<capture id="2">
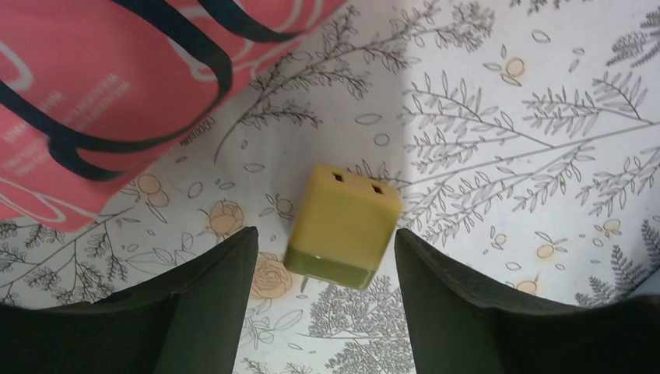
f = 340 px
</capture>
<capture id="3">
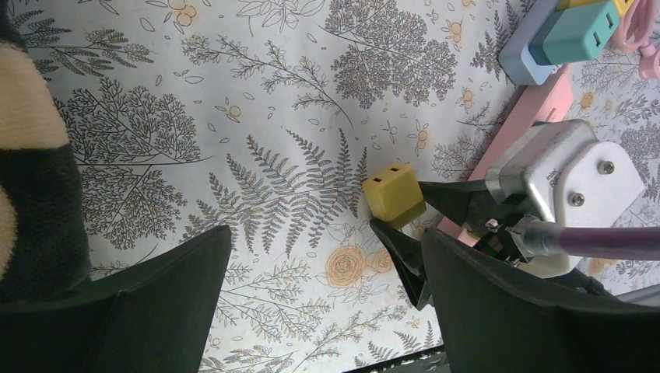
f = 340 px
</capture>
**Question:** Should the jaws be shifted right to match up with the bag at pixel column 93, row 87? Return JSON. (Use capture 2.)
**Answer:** {"result": false}

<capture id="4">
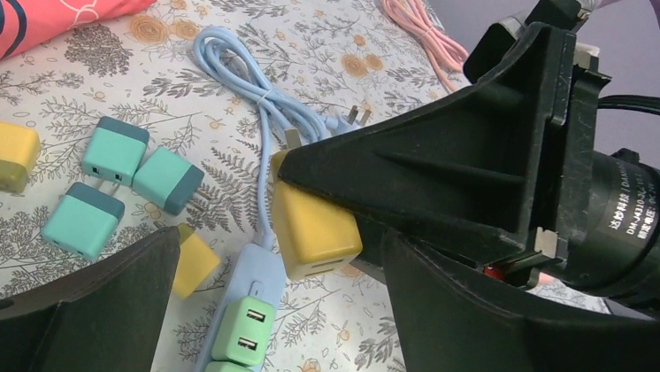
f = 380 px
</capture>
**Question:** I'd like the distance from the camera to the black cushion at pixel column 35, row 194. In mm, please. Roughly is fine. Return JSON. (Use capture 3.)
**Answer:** {"result_mm": 119}

